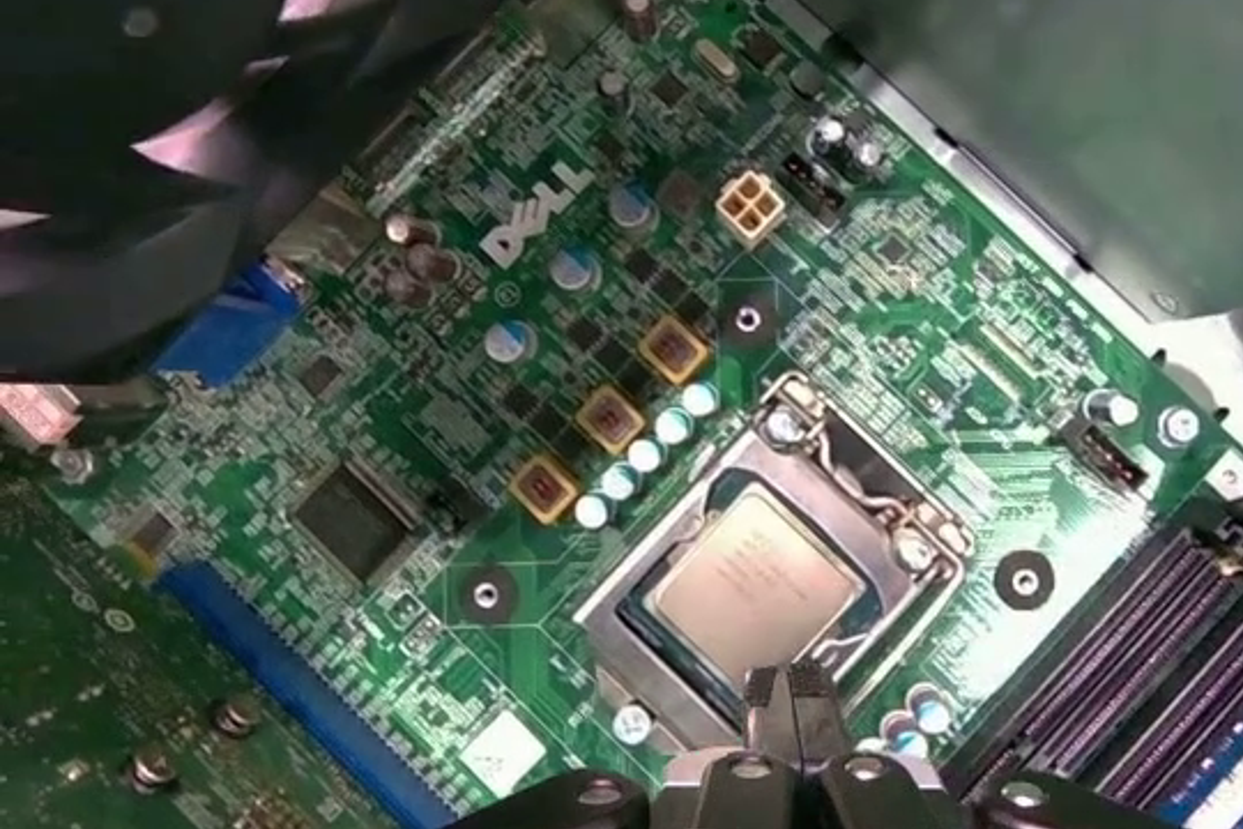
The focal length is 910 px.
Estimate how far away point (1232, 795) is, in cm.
15.5
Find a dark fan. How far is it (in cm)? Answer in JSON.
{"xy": [176, 118], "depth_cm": 10.2}
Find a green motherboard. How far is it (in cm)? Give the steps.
Location: (438, 487)
Edges: (393, 746), (944, 171)
Size in the image = √((944 - 393)² + (746 - 171)²) = 796 px
Real size ≈ 16.0 cm
Distance from the camera = focal length × real size / size in the image = 910 × 16.0 / 796 = 18.3 cm
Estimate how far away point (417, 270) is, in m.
0.17
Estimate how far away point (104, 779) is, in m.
0.13
